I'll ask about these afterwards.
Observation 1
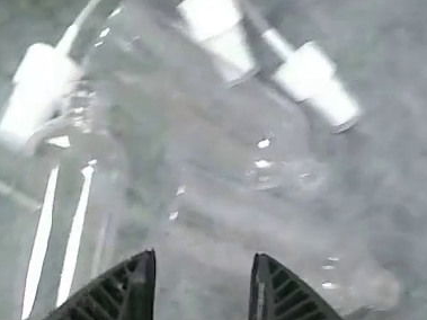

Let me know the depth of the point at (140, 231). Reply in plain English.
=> Approximately 220 mm.
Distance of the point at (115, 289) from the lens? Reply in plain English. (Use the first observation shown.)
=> It's roughly 115 mm from the lens.
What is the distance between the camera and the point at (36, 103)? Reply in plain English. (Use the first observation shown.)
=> About 220 mm from the camera.
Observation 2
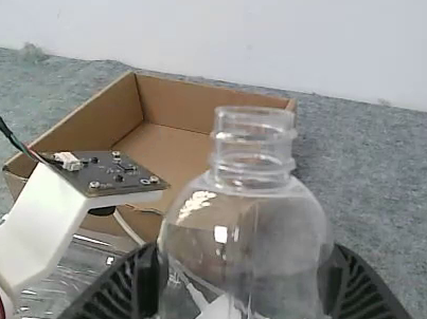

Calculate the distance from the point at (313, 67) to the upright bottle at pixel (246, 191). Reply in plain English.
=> Around 381 mm.
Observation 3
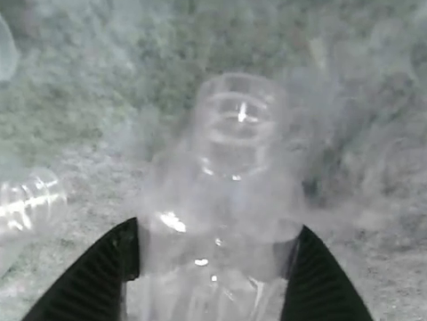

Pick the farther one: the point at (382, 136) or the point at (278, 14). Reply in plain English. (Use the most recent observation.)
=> The point at (382, 136) is further away.
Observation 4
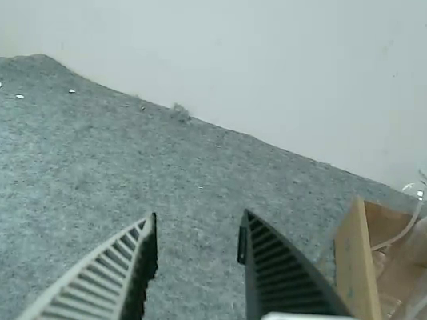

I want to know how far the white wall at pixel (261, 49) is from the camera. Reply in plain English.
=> About 449 mm from the camera.
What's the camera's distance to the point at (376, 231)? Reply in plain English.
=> 313 mm or so.
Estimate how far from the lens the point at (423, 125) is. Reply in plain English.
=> About 429 mm from the camera.
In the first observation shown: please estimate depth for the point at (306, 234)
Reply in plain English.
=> Its depth is about 237 mm.
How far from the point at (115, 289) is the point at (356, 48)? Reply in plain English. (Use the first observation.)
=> Looks like 199 mm.
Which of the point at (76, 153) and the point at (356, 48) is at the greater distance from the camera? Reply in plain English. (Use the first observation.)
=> The point at (356, 48) is farther.
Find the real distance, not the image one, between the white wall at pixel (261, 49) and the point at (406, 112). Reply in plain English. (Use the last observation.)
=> Roughly 183 mm in a straight line.
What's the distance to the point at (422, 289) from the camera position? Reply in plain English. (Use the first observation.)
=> Estimated at 247 mm.
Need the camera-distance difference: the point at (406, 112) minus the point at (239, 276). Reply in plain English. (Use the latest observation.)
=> The point at (406, 112) sits 177 mm further back.
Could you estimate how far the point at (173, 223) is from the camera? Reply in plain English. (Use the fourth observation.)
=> About 273 mm.
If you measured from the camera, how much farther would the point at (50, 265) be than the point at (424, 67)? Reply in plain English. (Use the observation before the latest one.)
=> I'd say 61 mm.
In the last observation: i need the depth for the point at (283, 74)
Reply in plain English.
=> The point at (283, 74) sits about 456 mm away.
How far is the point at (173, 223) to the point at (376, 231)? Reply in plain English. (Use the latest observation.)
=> It comes to 174 mm.
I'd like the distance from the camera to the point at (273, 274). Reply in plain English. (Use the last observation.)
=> Somewhere near 100 mm.
